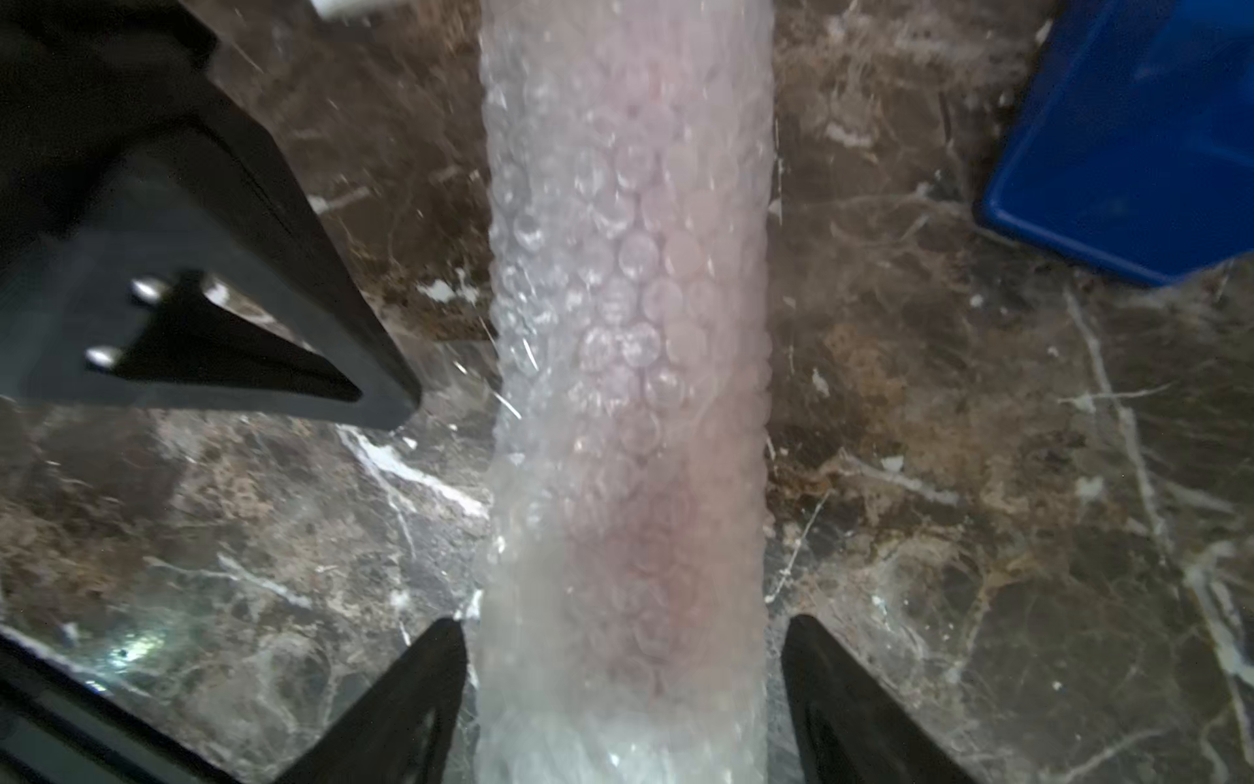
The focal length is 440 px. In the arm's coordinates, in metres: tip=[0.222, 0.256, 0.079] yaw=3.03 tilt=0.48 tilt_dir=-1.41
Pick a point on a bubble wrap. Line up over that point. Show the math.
Bubble wrap: pixel (620, 660)
Spot straight below the gripper: (634, 613)
Error right in the picture ≈ -0.003 m
Error up in the picture ≈ -0.010 m
Picture right, in the arm's axes = (cos(yaw), sin(yaw)) = (cos(3.03), sin(3.03)) = (-0.994, 0.111)
Picture up, in the arm's axes = (-sin(yaw), cos(yaw)) = (-0.111, -0.994)
Move = error right × picture right + error up × picture up = -0.003 × (-0.994, 0.111) + (-0.010) × (-0.111, -0.994) = (0.004, 0.010) m
New position = tip + move = (0.222, 0.256) + (0.004, 0.010) = (0.226, 0.266) m
Length of the move = √(0.004² + 0.010²) = 0.011 m
Lined up already (within 0.02 m)? 0.011 < 0.02, so yes
